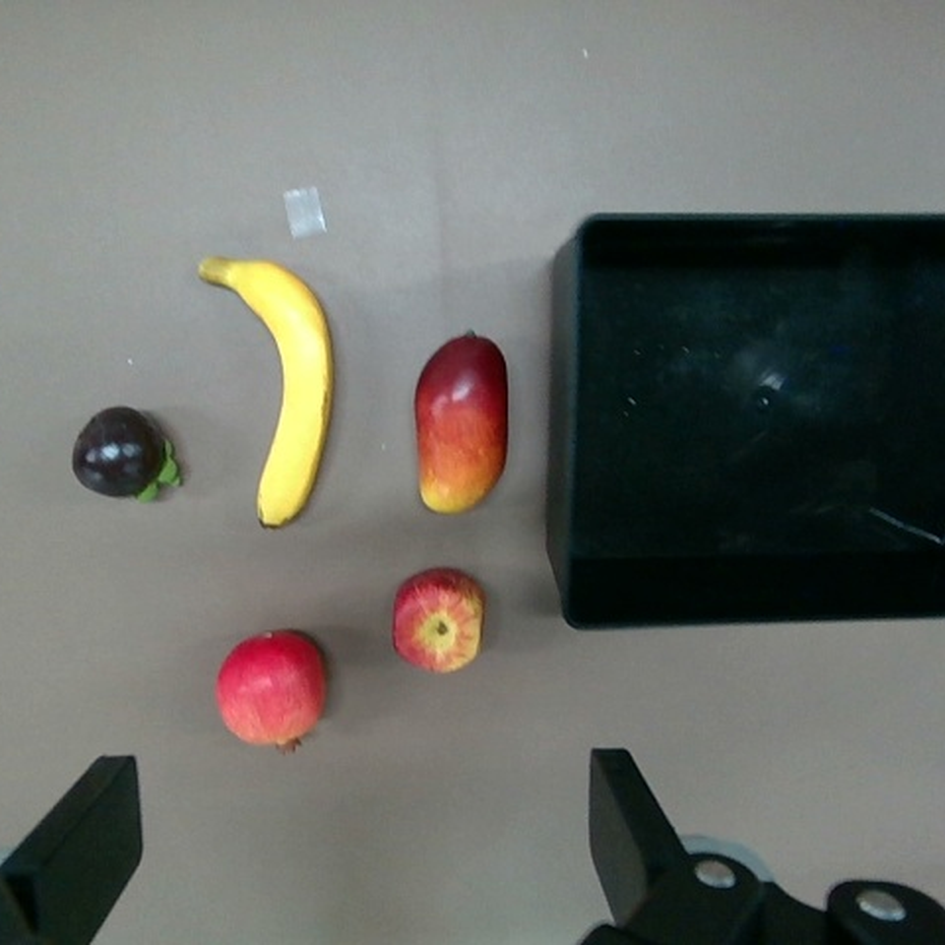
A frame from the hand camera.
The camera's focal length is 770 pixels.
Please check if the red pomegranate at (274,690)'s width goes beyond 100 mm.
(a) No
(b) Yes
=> (a) No
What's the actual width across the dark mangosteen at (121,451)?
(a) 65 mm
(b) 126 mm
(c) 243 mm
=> (a) 65 mm
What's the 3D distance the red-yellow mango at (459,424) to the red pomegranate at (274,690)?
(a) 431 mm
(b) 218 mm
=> (b) 218 mm
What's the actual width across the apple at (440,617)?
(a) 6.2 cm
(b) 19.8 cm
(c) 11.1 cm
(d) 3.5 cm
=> (a) 6.2 cm
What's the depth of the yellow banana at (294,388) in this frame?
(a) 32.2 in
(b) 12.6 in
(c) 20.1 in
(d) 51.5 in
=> (c) 20.1 in
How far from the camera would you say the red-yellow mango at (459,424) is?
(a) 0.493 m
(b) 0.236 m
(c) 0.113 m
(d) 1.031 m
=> (a) 0.493 m
